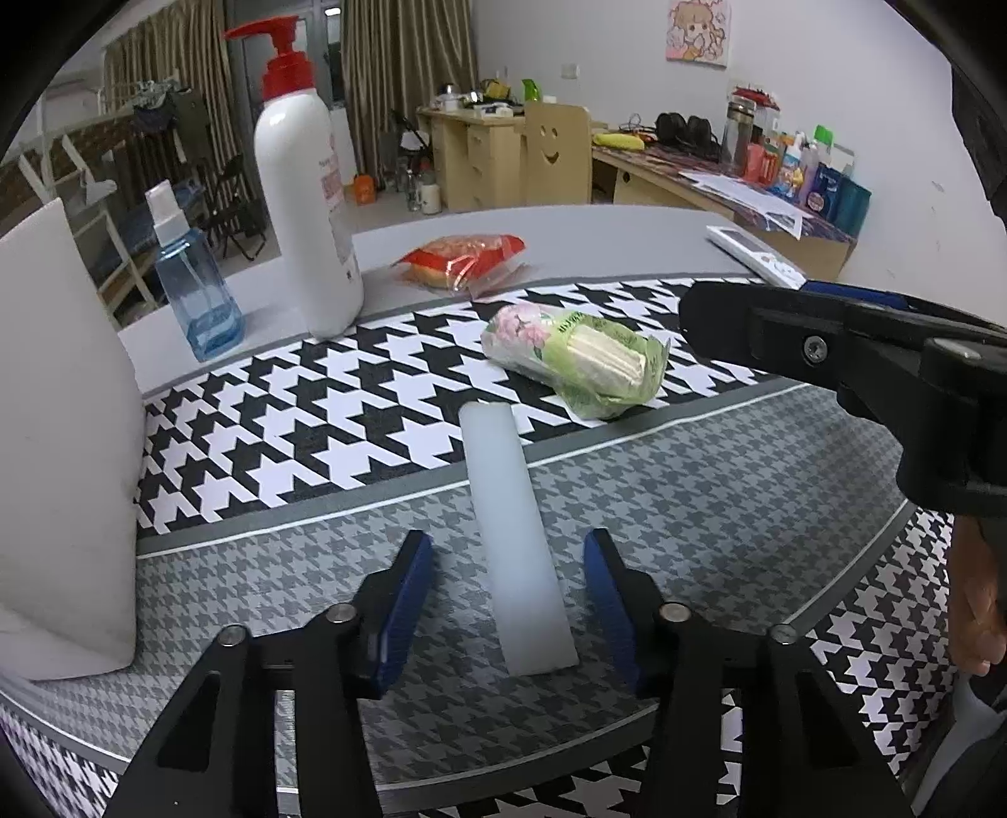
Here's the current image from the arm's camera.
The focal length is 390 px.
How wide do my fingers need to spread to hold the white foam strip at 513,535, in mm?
Roughly 21 mm
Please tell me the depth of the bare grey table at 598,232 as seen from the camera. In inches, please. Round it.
Roughly 12 in
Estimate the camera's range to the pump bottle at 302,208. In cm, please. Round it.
Roughly 14 cm
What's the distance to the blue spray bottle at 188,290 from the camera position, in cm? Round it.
Roughly 17 cm
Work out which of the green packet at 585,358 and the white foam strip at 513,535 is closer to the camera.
The white foam strip
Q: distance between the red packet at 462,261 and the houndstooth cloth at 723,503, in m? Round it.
Roughly 0.20 m
